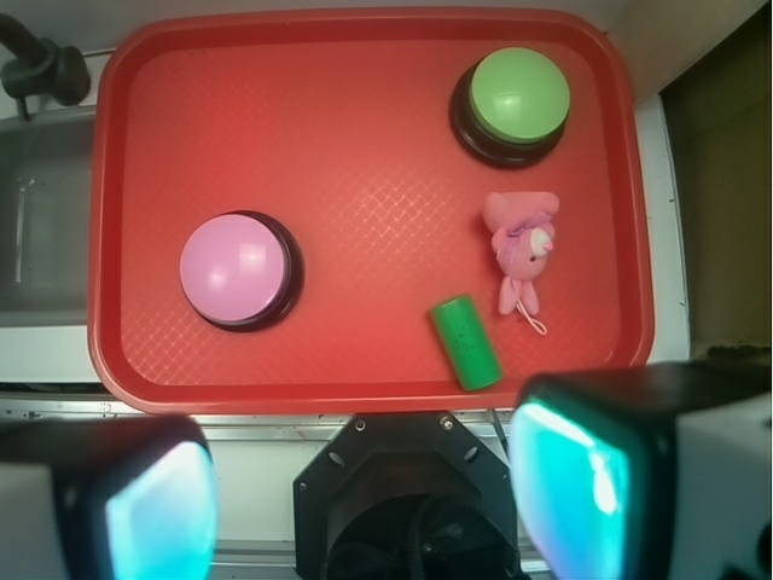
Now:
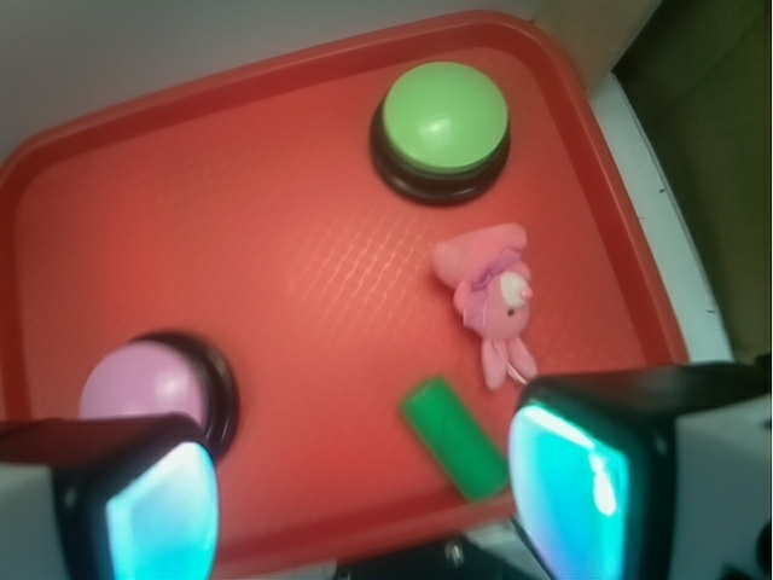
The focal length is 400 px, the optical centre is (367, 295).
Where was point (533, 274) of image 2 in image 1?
[556, 235]
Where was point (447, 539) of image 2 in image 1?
[443, 414]
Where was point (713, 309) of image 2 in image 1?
[684, 303]
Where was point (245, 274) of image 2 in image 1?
[328, 183]
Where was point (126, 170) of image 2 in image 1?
[241, 72]
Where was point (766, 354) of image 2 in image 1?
[721, 348]
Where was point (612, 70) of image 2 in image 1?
[659, 93]
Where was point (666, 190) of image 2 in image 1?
[674, 201]
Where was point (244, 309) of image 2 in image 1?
[322, 211]
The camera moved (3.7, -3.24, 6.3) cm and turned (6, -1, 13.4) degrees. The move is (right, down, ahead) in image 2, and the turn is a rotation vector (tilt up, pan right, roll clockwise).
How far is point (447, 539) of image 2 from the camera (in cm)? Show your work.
Same point in image 1: (443, 414)
Lens distortion: too large to triangulate
Depth by eye ≈ 21.3 cm
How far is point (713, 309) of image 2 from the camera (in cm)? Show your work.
Same point in image 1: (684, 303)
Lens distortion: too large to triangulate
Depth by eye ≈ 24.0 cm
